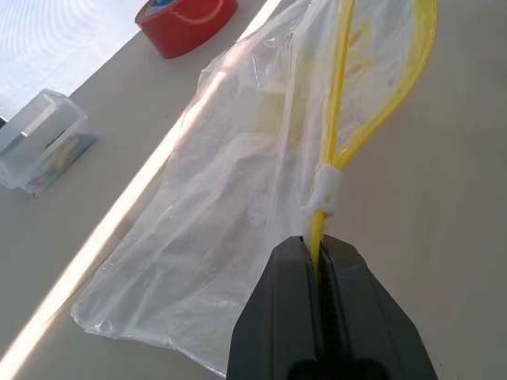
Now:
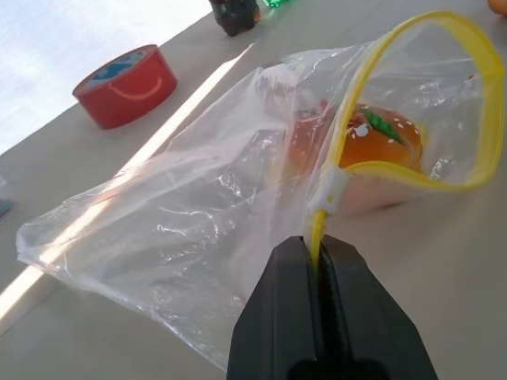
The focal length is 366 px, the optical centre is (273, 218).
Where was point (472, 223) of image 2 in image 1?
out of view
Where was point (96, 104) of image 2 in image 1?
[158, 32]
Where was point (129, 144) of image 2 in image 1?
[195, 72]
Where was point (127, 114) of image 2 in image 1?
[190, 41]
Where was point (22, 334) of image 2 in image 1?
[120, 254]
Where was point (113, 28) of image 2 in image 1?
out of view
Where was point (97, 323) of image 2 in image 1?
[187, 244]
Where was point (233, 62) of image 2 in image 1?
out of view
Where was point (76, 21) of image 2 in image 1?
out of view
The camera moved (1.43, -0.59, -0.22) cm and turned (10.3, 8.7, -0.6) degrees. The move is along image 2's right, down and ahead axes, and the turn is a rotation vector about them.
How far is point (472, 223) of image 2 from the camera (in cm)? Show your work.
Match in image 1: out of view, so can't triangulate
Depth by eye ≈ 14.3 cm
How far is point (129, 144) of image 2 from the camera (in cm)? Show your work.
Match in image 1: (195, 72)
Lens distortion: small
Without the rotation = (195, 72) rotated by (-10.3, -8.7, 0.6) degrees = (142, 138)
Shift in x = 142 - 129 = 13 px
Pixels from centre = 142 - 273 = -131 px
Depth = (focal length * move right - pixels from centre * move ahead) / shift = (366 * 1.43 - (-131) * (-0.22)) / 13 = (523.38 - 28.82) / 13 = 494.56 / 13 = 38.0 cm
